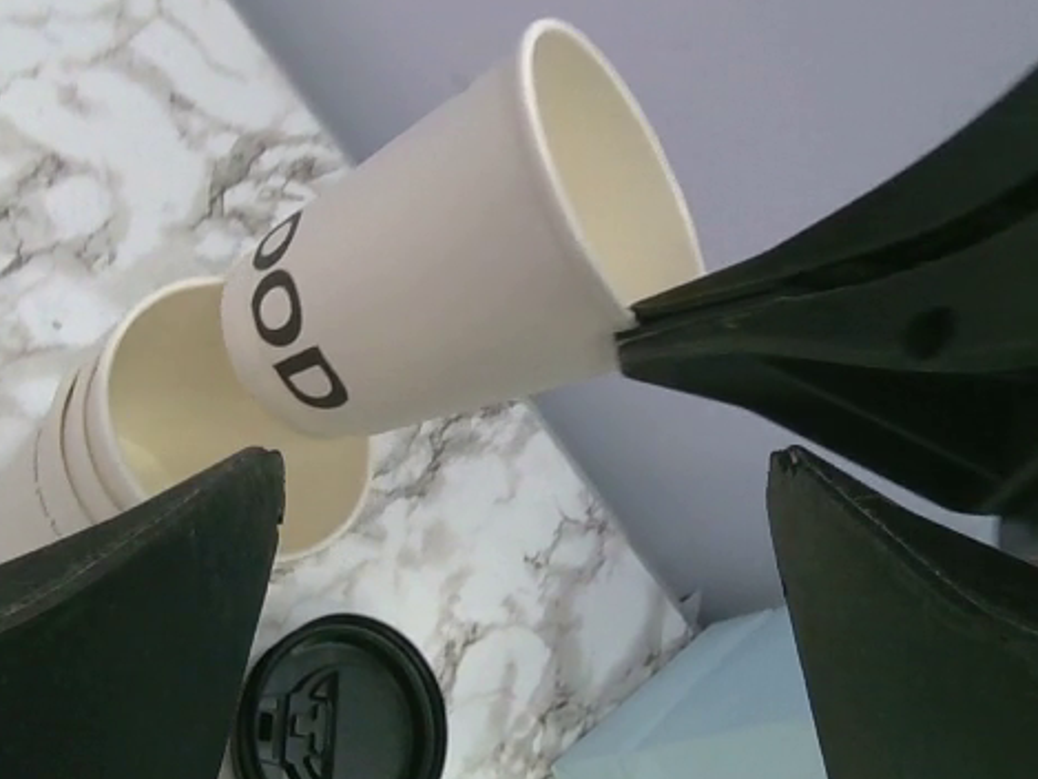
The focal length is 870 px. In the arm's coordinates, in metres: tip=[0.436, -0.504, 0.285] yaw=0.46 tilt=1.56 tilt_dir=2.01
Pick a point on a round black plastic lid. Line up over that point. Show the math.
Round black plastic lid: at (341, 722)
Spot straight below the gripper: (519, 467)
Error right in the image: about 0.129 m, ignoring height (the point only appears left of the landing spot because of the viewpoint)
Error up in the image: about 0.031 m, ignoring height (the point only appears below the landing spot because of the viewpoint)
Image right, in the arm's axes = (cos(yaw), sin(yaw)) = (cos(0.46), sin(0.46)) = (0.896, 0.444)
Image up, in the arm's axes = (-sin(yaw), cos(yaw)) = (-0.444, 0.896)
Move = error right * image right + error up * image up = 0.129 * (0.896, 0.444) + 0.031 * (-0.444, 0.896) = (0.102, 0.085) m
Target = tip + move = (0.436, -0.504) + (0.102, 0.085) = (0.538, -0.419) m
Distance to move = sqrt(0.102^2 + 0.085^2) = 0.133 m
Lined up before the move (within 0.02 m)? 0.133 >= 0.02, so no
